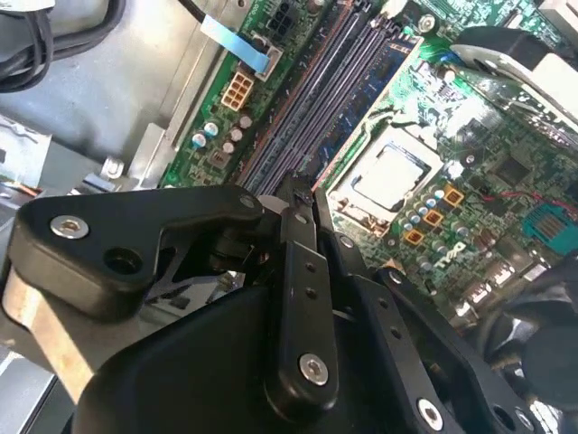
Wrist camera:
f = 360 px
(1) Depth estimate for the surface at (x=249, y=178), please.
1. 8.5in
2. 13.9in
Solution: 1.
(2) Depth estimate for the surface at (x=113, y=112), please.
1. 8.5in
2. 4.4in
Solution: 1.
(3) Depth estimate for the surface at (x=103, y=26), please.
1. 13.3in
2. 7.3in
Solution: 2.
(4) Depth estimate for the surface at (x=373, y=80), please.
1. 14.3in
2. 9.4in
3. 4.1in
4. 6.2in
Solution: 4.
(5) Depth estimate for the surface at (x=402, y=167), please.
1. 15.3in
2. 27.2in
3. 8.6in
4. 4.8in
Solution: 3.
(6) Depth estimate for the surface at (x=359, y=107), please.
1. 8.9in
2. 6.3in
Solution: 2.
